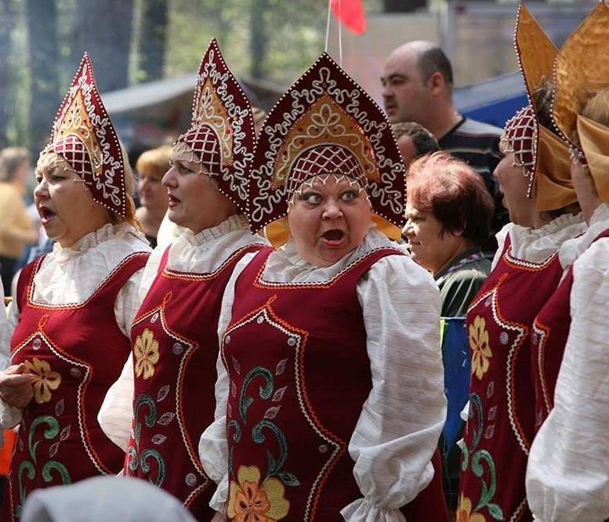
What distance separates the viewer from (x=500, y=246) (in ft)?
29.2

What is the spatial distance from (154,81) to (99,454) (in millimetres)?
26470

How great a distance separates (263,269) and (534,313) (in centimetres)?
124

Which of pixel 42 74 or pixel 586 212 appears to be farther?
pixel 42 74

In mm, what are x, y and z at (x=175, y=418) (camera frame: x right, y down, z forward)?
(-429, 527, 9648)

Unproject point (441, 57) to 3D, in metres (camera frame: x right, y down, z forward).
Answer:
(0.68, -1.01, 14.35)

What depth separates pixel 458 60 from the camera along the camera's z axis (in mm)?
22859

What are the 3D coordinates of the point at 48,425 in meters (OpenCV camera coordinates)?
(-0.94, 0.60, 10.62)

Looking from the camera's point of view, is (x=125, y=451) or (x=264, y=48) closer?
(x=125, y=451)

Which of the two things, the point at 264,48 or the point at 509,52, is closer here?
the point at 509,52

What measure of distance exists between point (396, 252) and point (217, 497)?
3.37 feet

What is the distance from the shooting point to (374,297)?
8289 millimetres

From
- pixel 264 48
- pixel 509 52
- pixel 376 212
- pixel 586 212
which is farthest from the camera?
pixel 264 48

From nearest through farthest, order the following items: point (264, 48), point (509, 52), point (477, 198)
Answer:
1. point (477, 198)
2. point (509, 52)
3. point (264, 48)

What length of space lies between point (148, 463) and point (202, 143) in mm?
1157

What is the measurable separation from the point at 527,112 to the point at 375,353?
87cm

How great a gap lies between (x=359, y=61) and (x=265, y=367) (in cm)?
1198

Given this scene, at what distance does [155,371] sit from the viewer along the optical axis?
9680 mm

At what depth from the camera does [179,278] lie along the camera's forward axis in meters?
9.85

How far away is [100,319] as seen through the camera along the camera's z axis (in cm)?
1052

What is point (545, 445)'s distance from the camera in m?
7.13

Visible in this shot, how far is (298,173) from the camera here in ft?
29.2

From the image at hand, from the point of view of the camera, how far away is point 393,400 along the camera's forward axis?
8203 millimetres
